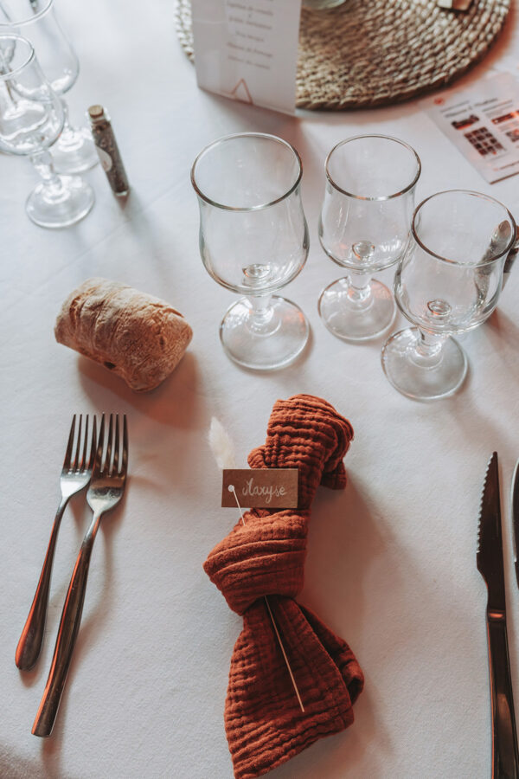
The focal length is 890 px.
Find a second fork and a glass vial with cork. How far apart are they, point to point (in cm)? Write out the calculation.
Second fork: pixel (68, 488), depth ≈ 56.9 cm
Glass vial with cork: pixel (108, 150), depth ≈ 68.5 cm
Gap across the image ≈ 24.7 cm
Depth gap = 68.5 - 56.9 = 11.6 cm
Distance = sqrt(gap across the image^2 + depth gap^2) = sqrt(24.7^2 + 11.6^2) = 27.3 cm
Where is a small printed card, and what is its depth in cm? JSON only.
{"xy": [259, 487], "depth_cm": 52.4}
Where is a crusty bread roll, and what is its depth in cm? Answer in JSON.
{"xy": [124, 331], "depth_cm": 58.7}
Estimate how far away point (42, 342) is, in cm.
65.1
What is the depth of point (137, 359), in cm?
58.7
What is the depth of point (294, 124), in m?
0.75
